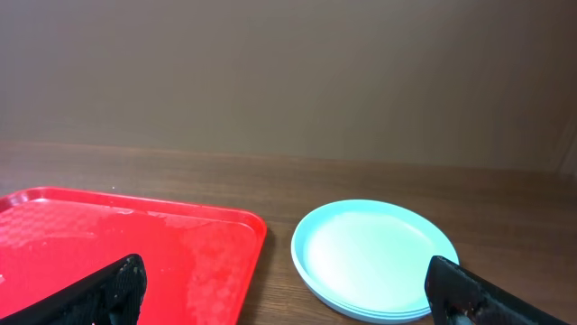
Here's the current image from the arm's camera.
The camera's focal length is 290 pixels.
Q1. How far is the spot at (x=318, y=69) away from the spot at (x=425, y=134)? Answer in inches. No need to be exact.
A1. 10

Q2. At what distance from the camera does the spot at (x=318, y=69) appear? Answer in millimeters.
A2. 555

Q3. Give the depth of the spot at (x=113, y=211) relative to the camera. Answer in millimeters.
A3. 432

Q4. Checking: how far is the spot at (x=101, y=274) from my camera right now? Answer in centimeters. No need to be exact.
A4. 7

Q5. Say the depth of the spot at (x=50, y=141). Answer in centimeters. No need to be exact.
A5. 67

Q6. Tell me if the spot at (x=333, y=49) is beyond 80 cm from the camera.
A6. no

